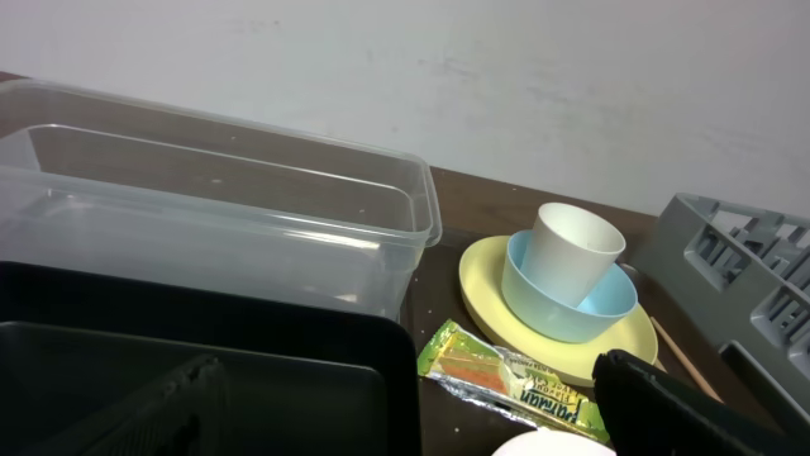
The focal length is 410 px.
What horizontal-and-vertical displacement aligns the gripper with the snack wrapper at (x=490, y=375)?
Go 6.1 cm right and 15.7 cm down.
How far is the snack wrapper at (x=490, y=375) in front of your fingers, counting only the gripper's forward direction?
15.2 cm along the approach axis.
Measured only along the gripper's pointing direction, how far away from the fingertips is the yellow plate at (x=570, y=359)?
About 18.5 cm along the axis.
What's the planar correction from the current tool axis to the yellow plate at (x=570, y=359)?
Shift 13.4 cm right and 17.2 cm down.
